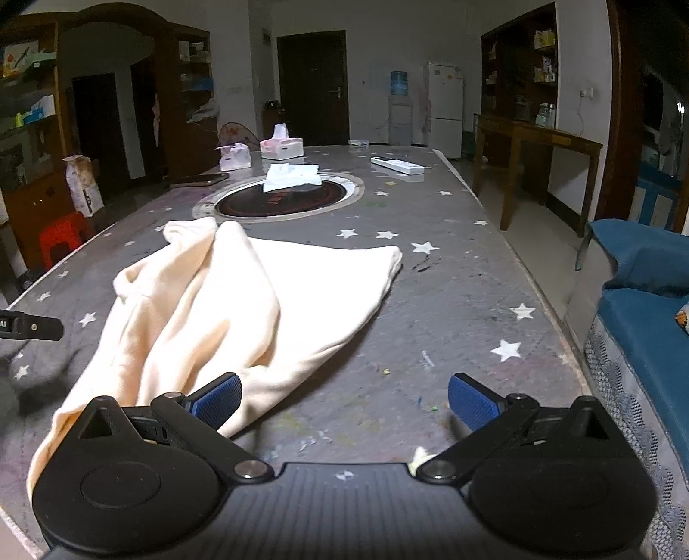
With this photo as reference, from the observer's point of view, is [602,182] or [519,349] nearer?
[519,349]

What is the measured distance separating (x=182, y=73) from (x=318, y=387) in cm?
421.0

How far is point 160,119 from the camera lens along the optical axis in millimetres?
2979

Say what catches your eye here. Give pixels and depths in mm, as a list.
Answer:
- star-patterned table (452, 310): 253 mm

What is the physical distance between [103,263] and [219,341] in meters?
0.314

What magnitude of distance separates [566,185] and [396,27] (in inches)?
135.40

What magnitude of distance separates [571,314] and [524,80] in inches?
126.96

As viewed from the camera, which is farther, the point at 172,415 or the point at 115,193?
the point at 115,193

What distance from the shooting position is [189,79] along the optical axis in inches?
114.57

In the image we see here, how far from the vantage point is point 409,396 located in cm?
18.6

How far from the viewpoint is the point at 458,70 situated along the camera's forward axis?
3381mm

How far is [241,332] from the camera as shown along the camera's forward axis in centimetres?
21.6

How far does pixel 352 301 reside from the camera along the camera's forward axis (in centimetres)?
24.9

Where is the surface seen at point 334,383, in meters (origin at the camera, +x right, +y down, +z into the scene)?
(-0.006, 0.053, 0.197)

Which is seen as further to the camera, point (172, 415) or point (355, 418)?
point (355, 418)

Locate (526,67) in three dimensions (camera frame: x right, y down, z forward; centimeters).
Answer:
(205.9, -261.1, 246.3)

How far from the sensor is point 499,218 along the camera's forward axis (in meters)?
2.263

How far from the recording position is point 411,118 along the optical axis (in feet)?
13.591
